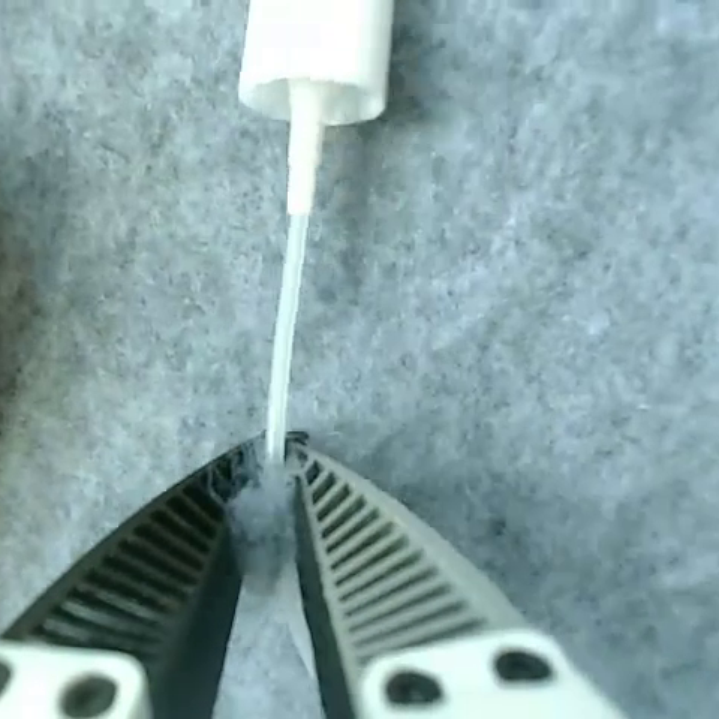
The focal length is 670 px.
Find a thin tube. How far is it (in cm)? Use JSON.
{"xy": [277, 400], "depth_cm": 12.4}
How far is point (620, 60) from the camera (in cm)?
11.1
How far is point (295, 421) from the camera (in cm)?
12.7
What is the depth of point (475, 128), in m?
0.115
